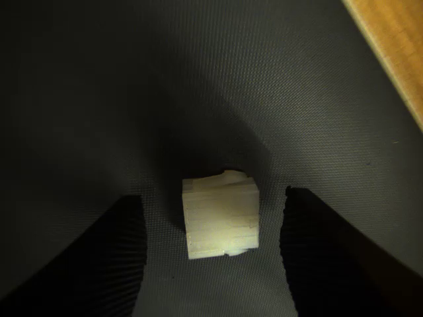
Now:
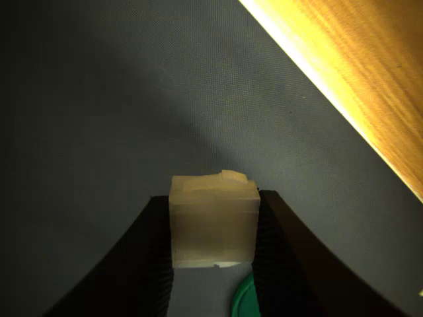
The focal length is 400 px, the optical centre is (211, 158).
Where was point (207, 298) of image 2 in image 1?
out of view
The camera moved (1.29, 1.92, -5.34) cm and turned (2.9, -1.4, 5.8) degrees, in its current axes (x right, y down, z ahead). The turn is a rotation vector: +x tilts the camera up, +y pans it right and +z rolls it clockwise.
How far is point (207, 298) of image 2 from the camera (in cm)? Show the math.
In image 1: out of view, so can't triangulate
Estimated depth ≈ 22.6 cm
